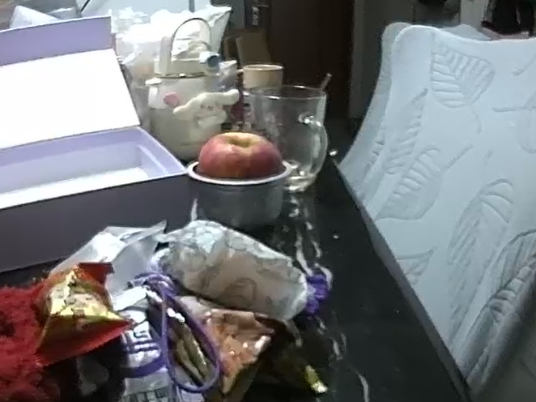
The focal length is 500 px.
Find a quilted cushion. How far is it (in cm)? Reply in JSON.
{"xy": [493, 152], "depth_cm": 49.5}
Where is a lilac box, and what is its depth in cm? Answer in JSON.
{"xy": [66, 163], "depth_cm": 58.4}
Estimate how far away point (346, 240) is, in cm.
45.4
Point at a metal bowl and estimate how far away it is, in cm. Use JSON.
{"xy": [237, 203], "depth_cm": 43.5}
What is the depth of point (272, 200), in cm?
44.8
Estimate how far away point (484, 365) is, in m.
0.446
